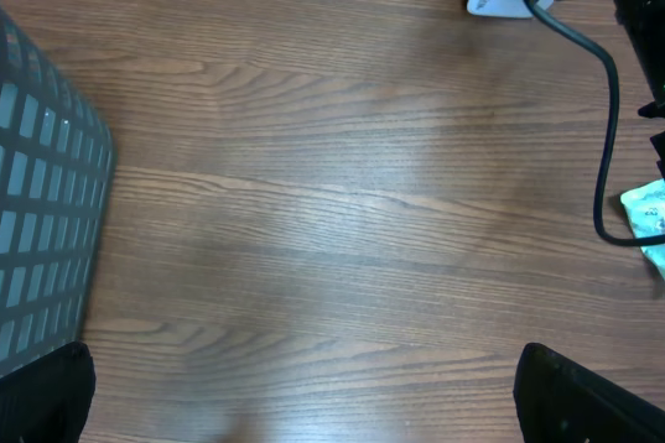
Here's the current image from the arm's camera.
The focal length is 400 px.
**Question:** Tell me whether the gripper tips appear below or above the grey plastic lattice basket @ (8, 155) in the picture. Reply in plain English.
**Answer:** The gripper tips appear below the grey plastic lattice basket @ (8, 155) in the picture.

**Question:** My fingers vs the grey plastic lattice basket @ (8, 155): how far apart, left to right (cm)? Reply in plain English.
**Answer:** The left/right gap between the gripper fingers and the grey plastic lattice basket @ (8, 155) measures 16.7 centimeters left.

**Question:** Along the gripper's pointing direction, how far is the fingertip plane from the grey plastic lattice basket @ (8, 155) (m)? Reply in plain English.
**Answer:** The along-axis distance from the fingertips to the grey plastic lattice basket @ (8, 155) works out to 0.153 meters.

